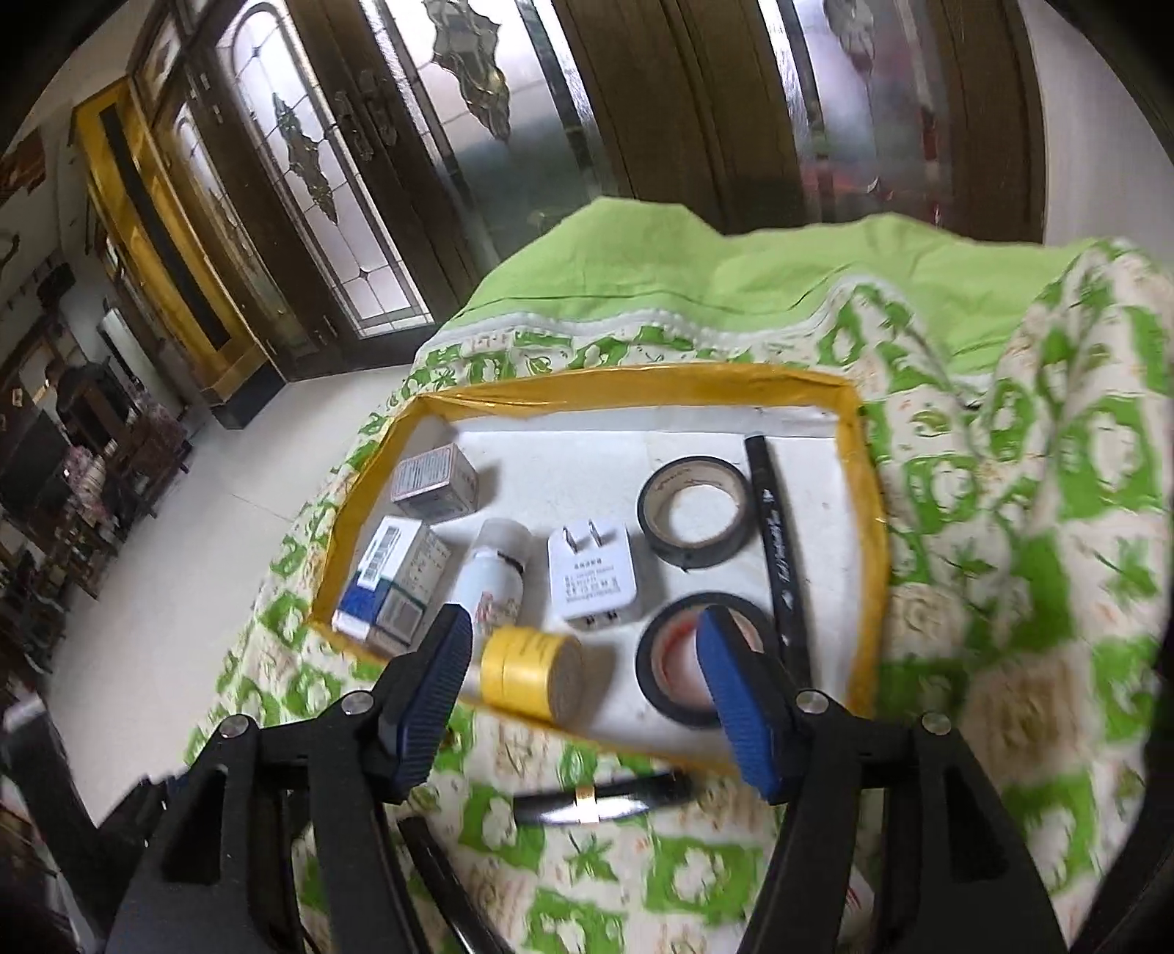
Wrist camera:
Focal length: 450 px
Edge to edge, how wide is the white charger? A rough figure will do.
around 4 cm
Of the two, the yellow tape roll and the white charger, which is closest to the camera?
the yellow tape roll
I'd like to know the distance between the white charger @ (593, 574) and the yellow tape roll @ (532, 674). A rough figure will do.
around 6 cm
